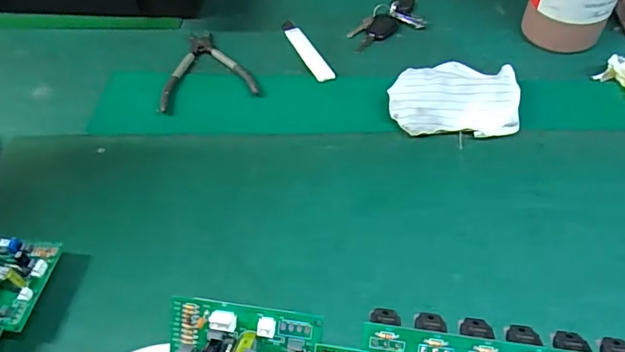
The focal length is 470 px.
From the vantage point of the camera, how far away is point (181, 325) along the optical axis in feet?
0.77

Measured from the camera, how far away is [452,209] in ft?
1.36

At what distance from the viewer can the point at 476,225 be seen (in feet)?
1.33

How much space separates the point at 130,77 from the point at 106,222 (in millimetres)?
201

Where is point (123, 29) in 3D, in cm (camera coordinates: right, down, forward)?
(-25.0, -19.3, 62.5)

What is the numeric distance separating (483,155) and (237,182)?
239mm

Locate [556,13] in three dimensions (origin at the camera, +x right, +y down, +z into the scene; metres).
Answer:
(0.268, -0.178, 0.519)

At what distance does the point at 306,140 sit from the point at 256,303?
0.18 m

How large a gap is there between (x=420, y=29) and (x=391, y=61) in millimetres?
73

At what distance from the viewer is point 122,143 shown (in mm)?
497

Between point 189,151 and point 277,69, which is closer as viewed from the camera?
point 189,151

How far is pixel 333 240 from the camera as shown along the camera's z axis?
40.8 cm

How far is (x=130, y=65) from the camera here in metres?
0.58

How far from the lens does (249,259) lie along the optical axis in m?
0.40

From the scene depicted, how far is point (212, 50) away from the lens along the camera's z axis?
583 mm

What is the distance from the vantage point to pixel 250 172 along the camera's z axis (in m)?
0.46

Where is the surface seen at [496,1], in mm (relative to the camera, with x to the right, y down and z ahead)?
(240, -228, 620)

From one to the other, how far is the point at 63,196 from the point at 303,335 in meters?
0.33

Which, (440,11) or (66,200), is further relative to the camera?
(440,11)

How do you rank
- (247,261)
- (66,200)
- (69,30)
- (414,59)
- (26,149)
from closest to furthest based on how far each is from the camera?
(247,261)
(66,200)
(26,149)
(414,59)
(69,30)

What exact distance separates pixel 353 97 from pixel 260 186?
0.15 m

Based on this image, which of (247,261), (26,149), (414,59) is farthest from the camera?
(414,59)
